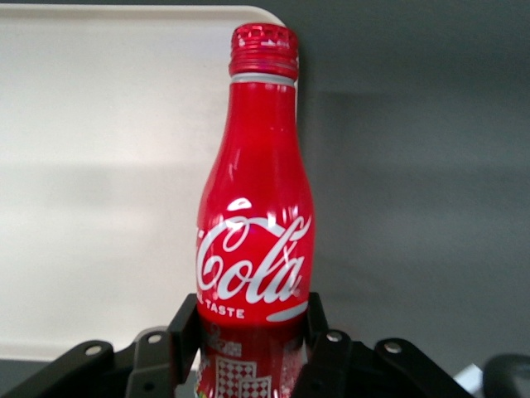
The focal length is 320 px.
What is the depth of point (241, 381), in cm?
12.0
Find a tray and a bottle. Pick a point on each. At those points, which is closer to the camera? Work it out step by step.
Tray: pixel (114, 90), depth ~ 22.8 cm
Bottle: pixel (257, 215), depth ~ 11.3 cm
Depths: 11.3 < 22.8
Closer to the camera: bottle
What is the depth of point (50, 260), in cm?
25.5
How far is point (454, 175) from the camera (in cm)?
22.8
